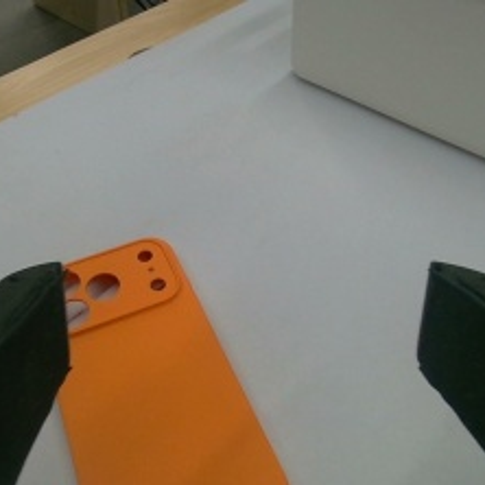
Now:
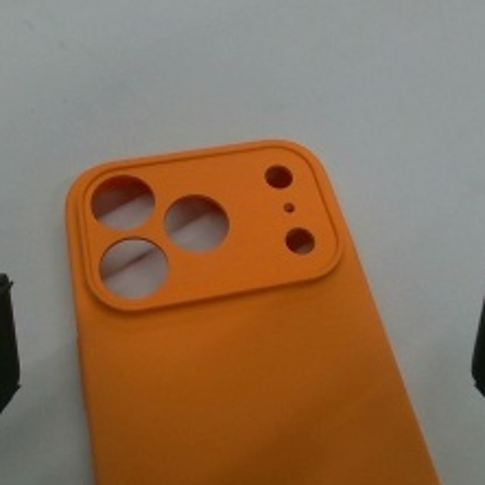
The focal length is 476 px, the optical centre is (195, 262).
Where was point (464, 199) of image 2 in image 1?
[257, 247]
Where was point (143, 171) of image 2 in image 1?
[73, 266]
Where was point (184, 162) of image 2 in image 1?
[94, 258]
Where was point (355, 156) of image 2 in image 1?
[194, 237]
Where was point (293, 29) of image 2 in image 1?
[155, 178]
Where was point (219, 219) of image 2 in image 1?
[118, 284]
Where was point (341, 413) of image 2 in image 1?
[186, 361]
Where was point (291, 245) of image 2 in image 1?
[153, 287]
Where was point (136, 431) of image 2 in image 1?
[81, 389]
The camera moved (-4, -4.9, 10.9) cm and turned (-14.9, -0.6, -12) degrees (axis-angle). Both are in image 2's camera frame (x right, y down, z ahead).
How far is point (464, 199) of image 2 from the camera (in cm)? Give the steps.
Same point in image 1: (257, 247)
Lens distortion: small
Corrected for the turn = (257, 247) rotated by (14.9, 0.6, 12) degrees = (280, 135)
Disparity in x = 280 - 464 = -184 px
Pixels from centre = 280 - 195 = 85 px
Depth = (focal length * move right - pixels from centre * move ahead) / disparity = (476 * (-4) - 85 * 10.9) / (-184) = (-1904 - 926.5) / (-184) = -2830.5 / (-184) = 15.4 cm
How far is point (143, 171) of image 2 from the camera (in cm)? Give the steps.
Same point in image 1: (73, 266)
Lens distortion: small
Corrected for the turn = (73, 266) rotated by (14.9, 0.6, 12) degrees = (89, 114)
Disparity in y = 114 - 171 = -57 px
Pixels from centre = 114 - 262 = -148 px
Depth = (focal length * move down - pixels from centre * move ahead) / disparity = (476 * (-4.9) - (-148) * 10.9) / (-57) = (-2332.4 - (-1613.2)) / (-57) = -719.2 / (-57) = 12.6 cm
